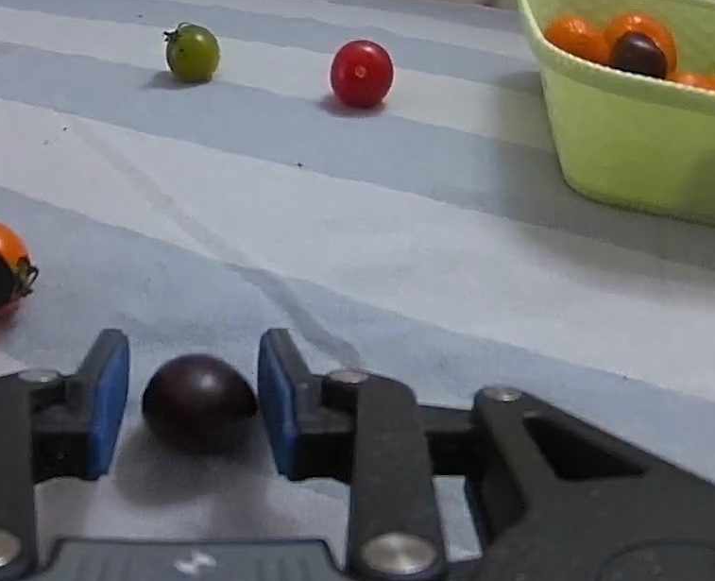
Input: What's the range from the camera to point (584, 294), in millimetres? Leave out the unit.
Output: 213
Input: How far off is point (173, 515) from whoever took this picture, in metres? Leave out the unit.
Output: 0.147
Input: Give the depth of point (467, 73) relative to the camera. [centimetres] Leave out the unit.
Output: 34.9
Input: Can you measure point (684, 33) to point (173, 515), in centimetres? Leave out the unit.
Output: 34.0
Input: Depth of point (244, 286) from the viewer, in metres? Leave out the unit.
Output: 0.207
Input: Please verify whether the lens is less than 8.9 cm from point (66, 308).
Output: no
